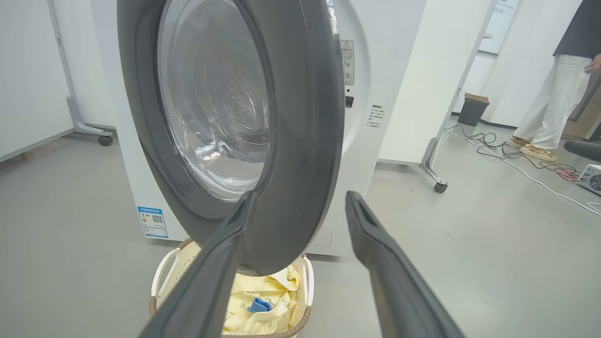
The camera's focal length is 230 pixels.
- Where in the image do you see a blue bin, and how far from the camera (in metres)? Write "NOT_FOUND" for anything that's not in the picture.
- NOT_FOUND
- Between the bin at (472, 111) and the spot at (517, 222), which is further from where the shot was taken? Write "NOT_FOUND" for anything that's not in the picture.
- The bin at (472, 111)
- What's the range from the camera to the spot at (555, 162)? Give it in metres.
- 1.88 m
